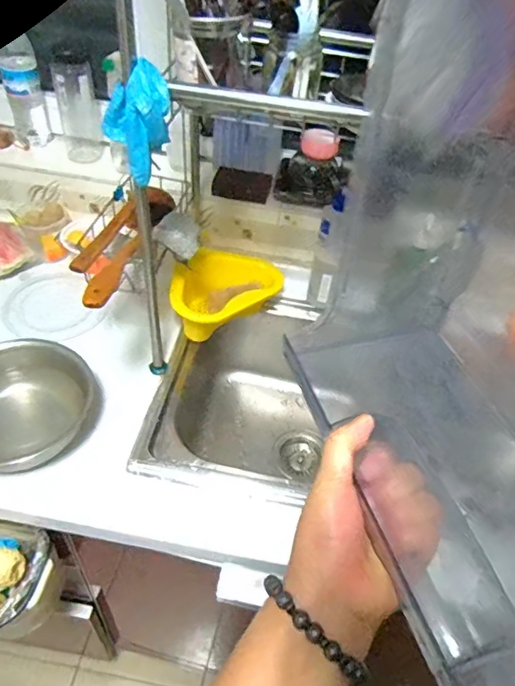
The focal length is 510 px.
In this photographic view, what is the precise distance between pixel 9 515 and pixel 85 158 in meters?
0.664

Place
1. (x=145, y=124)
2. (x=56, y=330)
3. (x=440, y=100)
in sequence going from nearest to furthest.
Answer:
(x=440, y=100)
(x=145, y=124)
(x=56, y=330)

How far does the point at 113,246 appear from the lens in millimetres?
766

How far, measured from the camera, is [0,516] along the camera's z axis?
2.163ft

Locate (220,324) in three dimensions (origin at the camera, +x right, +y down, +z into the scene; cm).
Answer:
(-6.3, -3.2, 86.3)

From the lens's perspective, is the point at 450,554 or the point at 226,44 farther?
the point at 226,44

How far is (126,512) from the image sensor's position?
665 millimetres

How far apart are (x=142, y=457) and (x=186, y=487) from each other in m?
0.075

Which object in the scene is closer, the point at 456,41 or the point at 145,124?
the point at 456,41

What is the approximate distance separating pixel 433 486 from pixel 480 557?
49 millimetres

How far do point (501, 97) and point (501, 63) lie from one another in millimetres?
21

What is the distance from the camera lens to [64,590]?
34.51 inches

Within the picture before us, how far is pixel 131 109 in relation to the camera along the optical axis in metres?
0.495

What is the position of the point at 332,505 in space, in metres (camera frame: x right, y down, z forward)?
(0.047, 0.101, 0.313)

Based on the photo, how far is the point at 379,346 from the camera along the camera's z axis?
100.0 cm

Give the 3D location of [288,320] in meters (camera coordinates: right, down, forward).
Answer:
(0.062, -0.044, 0.992)

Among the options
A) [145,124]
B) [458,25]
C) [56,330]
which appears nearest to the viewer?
[458,25]

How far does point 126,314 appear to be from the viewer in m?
0.904

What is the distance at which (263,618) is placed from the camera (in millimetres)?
306

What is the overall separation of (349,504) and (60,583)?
2.532 feet

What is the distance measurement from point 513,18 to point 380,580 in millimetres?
327

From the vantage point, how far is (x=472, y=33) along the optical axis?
27.5cm

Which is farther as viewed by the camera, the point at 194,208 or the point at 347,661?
the point at 194,208
